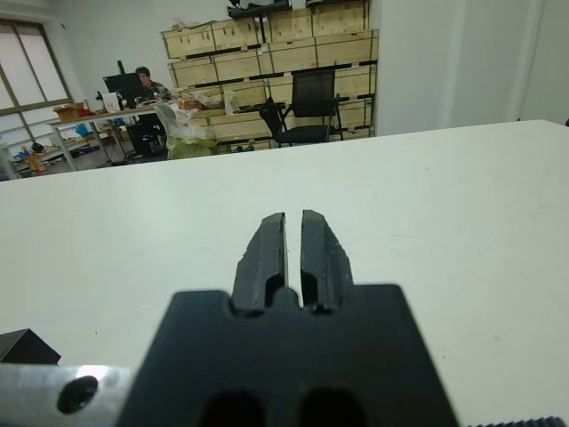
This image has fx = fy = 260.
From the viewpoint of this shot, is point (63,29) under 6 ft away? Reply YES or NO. NO
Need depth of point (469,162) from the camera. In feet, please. 1.2
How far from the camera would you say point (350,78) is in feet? 7.8
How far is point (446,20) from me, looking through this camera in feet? 6.4
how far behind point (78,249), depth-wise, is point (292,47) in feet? 6.7
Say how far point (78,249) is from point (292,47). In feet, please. 8.6
